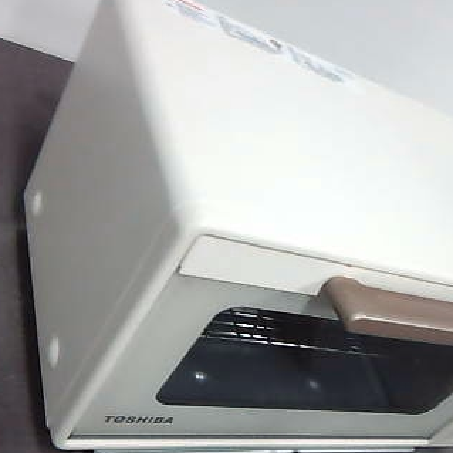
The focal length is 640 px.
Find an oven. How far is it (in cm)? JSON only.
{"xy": [290, 244], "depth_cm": 27.3}
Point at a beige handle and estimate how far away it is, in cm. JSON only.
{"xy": [425, 318], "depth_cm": 31.5}
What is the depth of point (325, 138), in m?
0.354
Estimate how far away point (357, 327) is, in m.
0.291
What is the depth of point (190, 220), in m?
0.252
